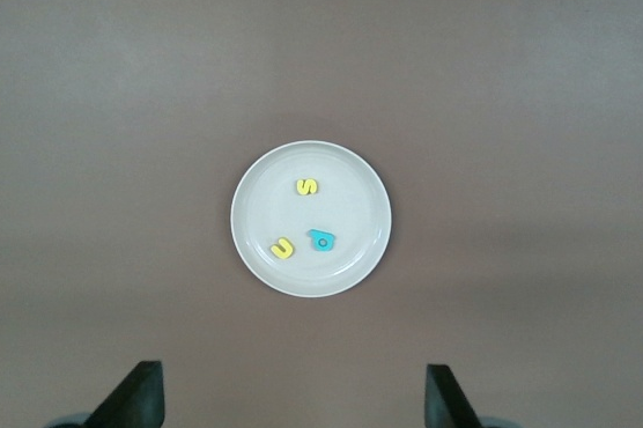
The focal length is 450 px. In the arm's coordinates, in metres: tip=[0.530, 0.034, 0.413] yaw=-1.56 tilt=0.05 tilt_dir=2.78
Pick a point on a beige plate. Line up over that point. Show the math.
Beige plate: pixel (360, 187)
Going straight down, the gripper lands at: (321, 206)
Offset right in the image ≈ 0.047 m
Offset up in the image ≈ 0.024 m
Image right, in the arm's axes = (cos(yaw), sin(yaw)) = (cos(-1.56), sin(-1.56)) = (0.011, -1.000)
Image up, in the arm's axes = (-sin(yaw), cos(yaw)) = (1.000, 0.011)
Move = offset right × image right + offset up × image up = 0.047 × (0.011, -1.000) + 0.024 × (1.000, 0.011) = (0.025, -0.047) m
New position = tip + move = (0.530, 0.034) + (0.025, -0.047) = (0.555, -0.013) m
Length of the move = √(0.025² + (-0.047)²) = 0.053 m
Lined up to begin with (within 0.02 m)? 0.053 ≥ 0.02, so no
